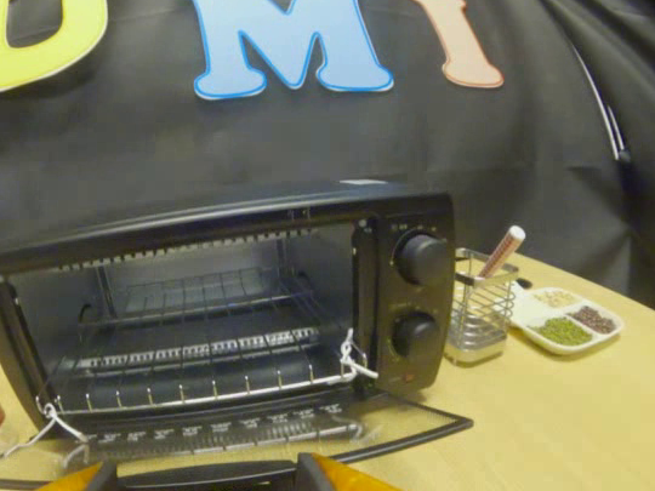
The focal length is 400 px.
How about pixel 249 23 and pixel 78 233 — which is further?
pixel 249 23

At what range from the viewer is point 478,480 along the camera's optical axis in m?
0.224

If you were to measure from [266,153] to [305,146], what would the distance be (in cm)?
6.8

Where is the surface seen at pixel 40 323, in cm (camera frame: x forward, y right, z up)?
(24.4, -22.9, -6.8)

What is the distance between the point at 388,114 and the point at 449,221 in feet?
1.522

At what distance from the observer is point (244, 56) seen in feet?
1.888

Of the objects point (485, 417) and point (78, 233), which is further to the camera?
point (485, 417)

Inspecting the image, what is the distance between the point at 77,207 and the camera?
0.501 metres

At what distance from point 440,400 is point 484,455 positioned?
0.085m

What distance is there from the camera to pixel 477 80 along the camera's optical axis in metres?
0.756

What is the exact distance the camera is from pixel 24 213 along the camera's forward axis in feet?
1.526

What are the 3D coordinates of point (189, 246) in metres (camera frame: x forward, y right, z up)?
(0.229, -0.084, 0.000)

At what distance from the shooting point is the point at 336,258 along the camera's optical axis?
0.327 meters

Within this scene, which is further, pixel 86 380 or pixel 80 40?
pixel 80 40

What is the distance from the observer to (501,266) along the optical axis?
351 mm

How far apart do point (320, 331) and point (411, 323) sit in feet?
0.414

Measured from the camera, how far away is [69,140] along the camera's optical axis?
1.585 feet
